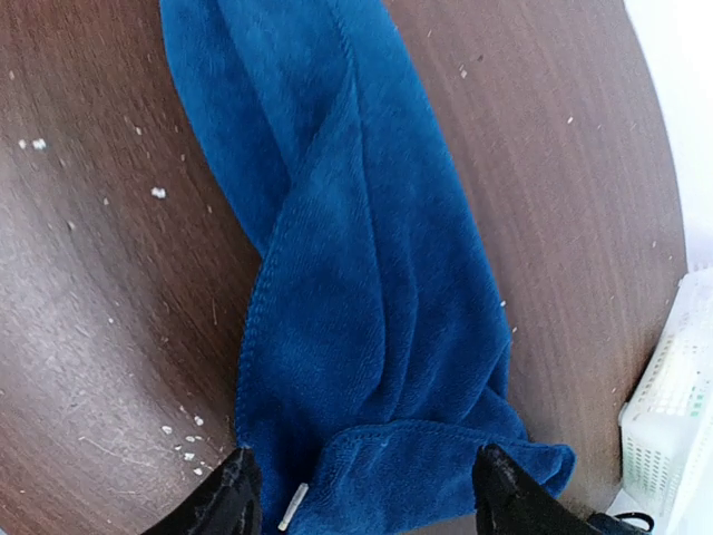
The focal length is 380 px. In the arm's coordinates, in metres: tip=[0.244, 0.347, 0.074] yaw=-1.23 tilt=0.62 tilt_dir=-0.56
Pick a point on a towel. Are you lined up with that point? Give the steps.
Towel: at (345, 256)
Where the gripper would land if it went straight down: (302, 404)
Offset right in the image ≈ 0.018 m
Offset up in the image ≈ 0.056 m
Image right, in the arm's axes = (cos(yaw), sin(yaw)) = (cos(-1.23), sin(-1.23)) = (0.334, -0.942)
Image up, in the arm's axes = (-sin(yaw), cos(yaw)) = (0.942, 0.334)
Move = offset right × image right + offset up × image up = 0.018 × (0.334, -0.942) + 0.056 × (0.942, 0.334) = (0.059, 0.002) m
New position = tip + move = (0.244, 0.347) + (0.059, 0.002) = (0.303, 0.349) m
Distance to move = √(0.059² + 0.002²) = 0.059 m
Lined up (within 0.02 m)? 0.059 ≥ 0.02, so no
